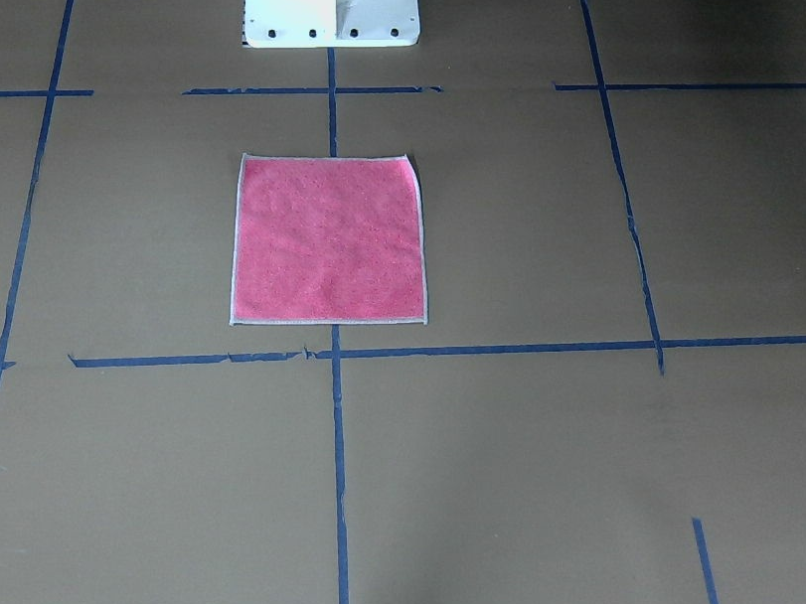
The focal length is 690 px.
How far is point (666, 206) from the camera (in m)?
0.944
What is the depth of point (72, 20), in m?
1.024
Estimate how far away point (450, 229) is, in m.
0.916
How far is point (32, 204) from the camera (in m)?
0.900
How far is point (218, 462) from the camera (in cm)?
77.8
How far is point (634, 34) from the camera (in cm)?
107.1
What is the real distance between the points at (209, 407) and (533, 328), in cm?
40.8
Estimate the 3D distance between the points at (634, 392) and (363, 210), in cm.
41.2
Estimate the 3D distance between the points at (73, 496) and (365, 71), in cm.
67.9
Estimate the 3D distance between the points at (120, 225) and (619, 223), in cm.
66.3
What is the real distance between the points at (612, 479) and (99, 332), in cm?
63.3
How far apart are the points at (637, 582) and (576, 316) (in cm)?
31.1
